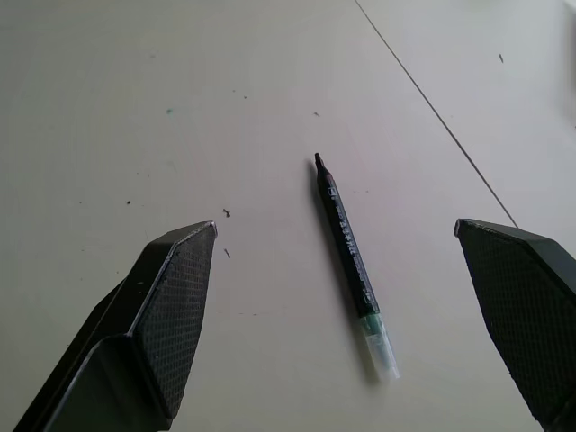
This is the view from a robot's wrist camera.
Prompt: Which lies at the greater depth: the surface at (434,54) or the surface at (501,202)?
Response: the surface at (434,54)

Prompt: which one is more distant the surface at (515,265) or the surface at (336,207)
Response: the surface at (336,207)

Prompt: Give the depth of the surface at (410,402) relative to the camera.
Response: approximately 7.0 inches

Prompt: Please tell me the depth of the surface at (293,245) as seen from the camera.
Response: approximately 8.0 inches

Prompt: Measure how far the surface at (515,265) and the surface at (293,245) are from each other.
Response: approximately 5.4 inches

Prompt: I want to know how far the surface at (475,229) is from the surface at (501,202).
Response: approximately 8.1 inches

